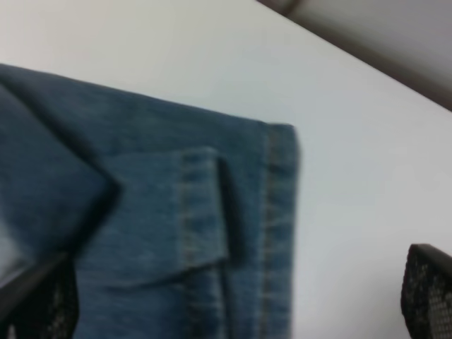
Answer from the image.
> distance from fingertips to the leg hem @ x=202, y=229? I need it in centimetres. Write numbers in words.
Eight centimetres
